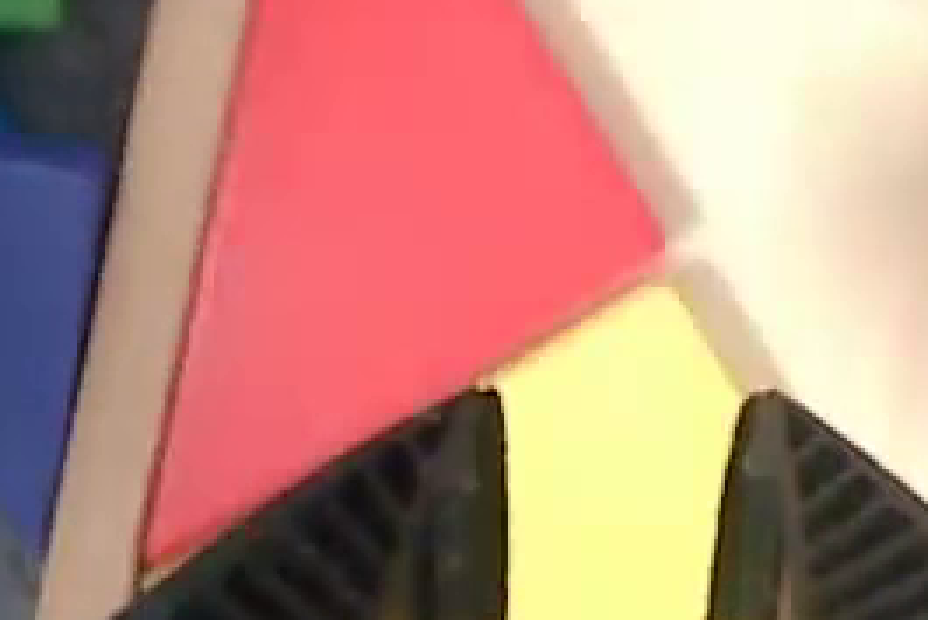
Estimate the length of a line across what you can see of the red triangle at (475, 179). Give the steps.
True size: about 5.0 cm
Endpoints: (228, 130), (654, 215)
Size in the image = sqrt((654 - 228)^2 + (215 - 130)^2) = 434 px
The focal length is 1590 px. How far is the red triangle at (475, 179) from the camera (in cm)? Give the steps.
Depth = focal length * true size / size in the image = 1590 * 5.0 / 434 = 18.3 cm
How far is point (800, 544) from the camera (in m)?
0.111
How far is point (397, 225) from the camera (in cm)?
18.6
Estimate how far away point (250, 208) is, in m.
0.186
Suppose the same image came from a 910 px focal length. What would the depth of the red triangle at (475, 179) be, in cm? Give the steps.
Depth = focal length * true size / size in the image = 910 * 5.0 / 434 = 10.5 cm
